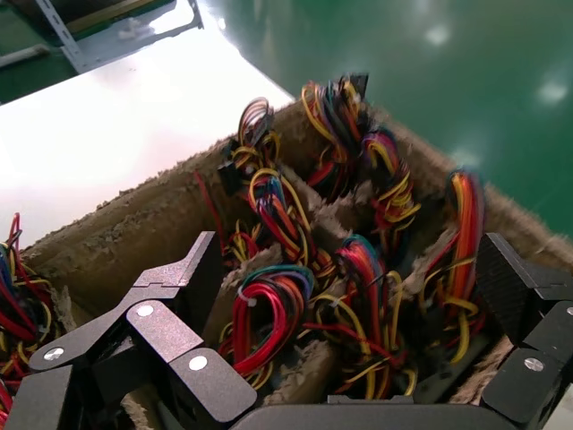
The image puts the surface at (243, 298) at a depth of 25.8 cm.
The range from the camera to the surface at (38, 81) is 199.3 cm.
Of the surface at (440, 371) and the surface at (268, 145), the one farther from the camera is the surface at (268, 145).
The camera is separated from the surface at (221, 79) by 83.2 cm.
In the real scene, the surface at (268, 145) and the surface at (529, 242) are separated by 20.7 cm, point to point.
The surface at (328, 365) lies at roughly 24.4 cm from the camera.
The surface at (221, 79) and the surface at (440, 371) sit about 73.9 cm from each other.
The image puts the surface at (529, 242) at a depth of 25.0 cm.
